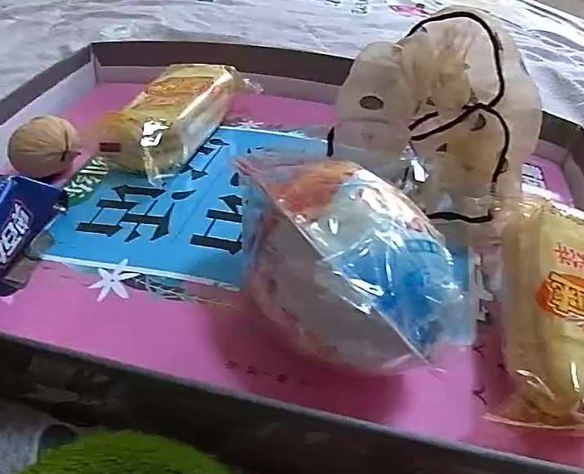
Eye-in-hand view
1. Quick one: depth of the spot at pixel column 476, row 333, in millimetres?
The depth is 158 millimetres.
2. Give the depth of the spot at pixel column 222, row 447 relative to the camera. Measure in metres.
Close to 0.112 metres.
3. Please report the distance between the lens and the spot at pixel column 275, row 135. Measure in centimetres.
It's 25.3 centimetres away.
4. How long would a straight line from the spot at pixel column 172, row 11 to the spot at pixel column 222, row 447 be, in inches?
~17.3 inches
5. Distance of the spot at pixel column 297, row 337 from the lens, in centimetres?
12.0 centimetres or so.
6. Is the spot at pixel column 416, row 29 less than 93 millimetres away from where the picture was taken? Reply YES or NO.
NO.
